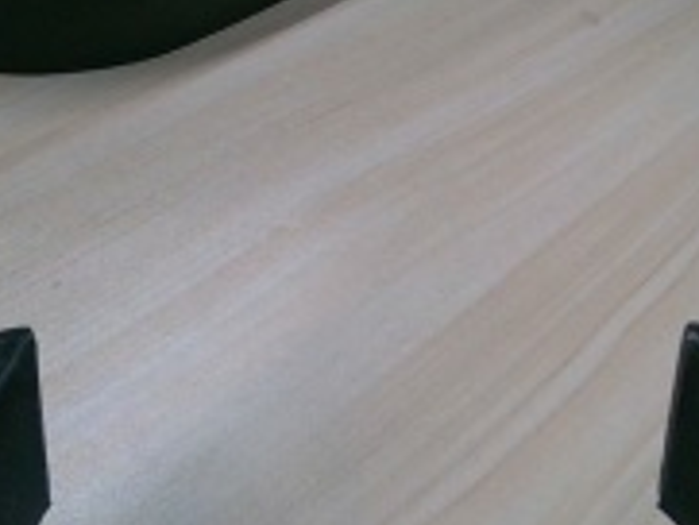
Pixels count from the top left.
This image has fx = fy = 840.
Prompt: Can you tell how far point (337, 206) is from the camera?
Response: 18.8 centimeters from the camera.

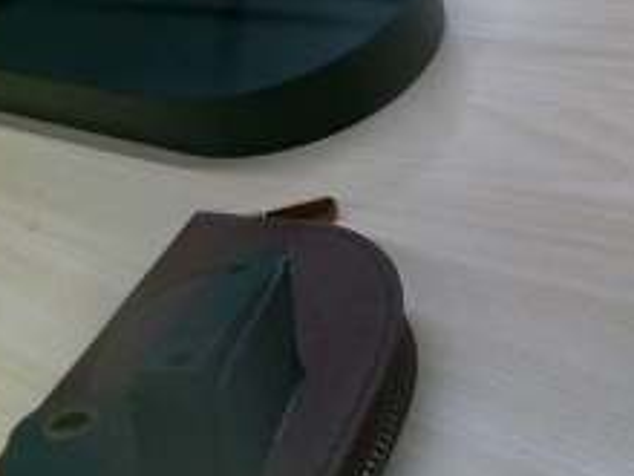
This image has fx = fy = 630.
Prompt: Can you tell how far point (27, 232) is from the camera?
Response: 26.2 centimeters from the camera.

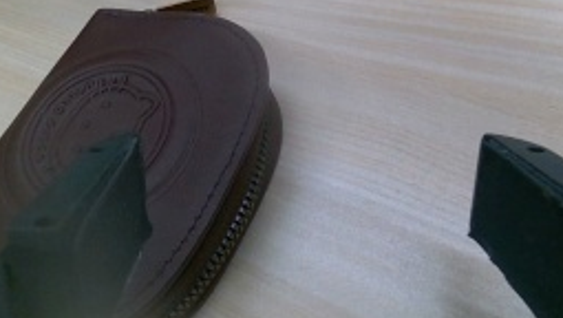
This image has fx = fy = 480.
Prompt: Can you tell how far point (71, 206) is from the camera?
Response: 7.0 centimeters from the camera.

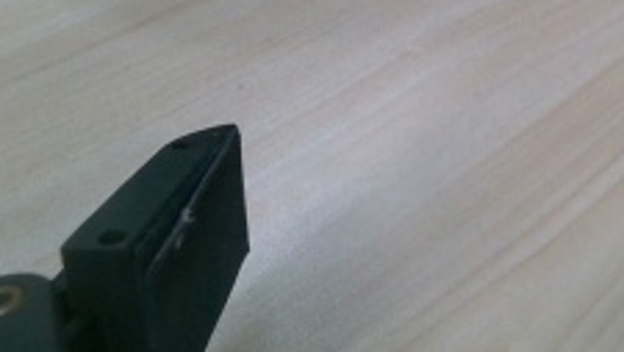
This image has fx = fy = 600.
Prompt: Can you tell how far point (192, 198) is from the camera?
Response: 8.1 centimeters from the camera.

